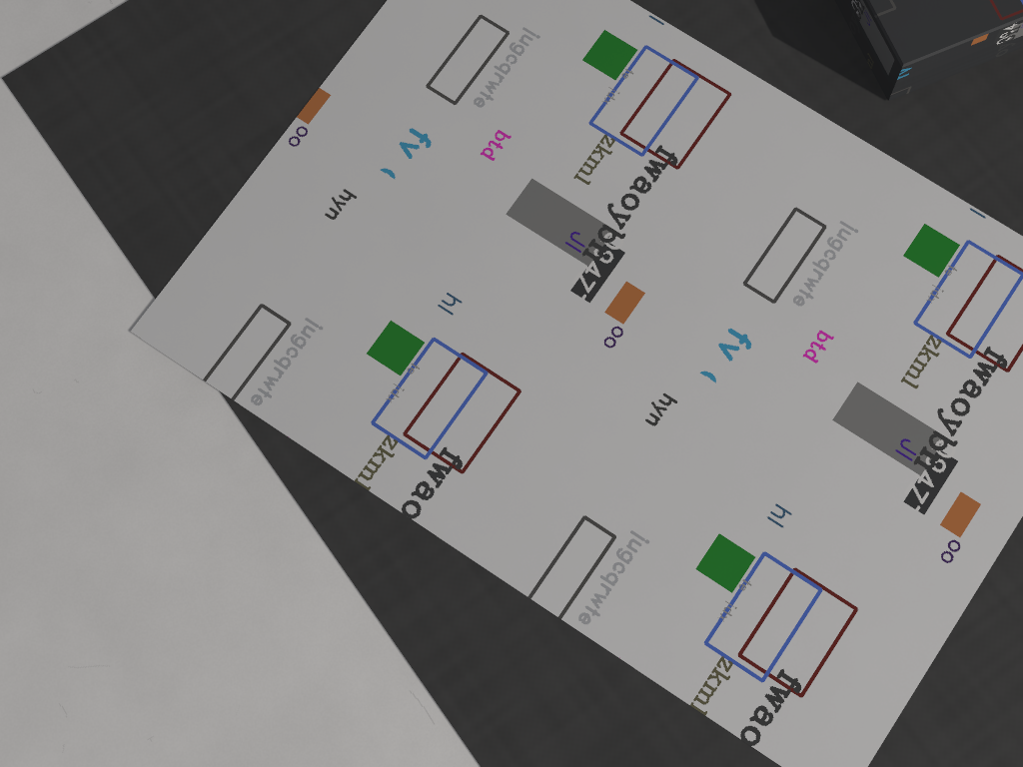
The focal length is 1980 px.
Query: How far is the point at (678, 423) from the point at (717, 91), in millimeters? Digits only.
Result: 129
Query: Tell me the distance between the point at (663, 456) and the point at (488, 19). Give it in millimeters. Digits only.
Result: 181
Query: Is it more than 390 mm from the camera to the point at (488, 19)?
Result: yes
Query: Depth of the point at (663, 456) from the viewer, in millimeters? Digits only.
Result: 693
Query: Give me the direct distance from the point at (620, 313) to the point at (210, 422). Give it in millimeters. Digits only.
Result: 151
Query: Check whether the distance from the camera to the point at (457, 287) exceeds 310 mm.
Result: yes
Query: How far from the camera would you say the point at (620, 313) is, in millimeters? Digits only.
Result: 709
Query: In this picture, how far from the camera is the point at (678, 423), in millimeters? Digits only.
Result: 696
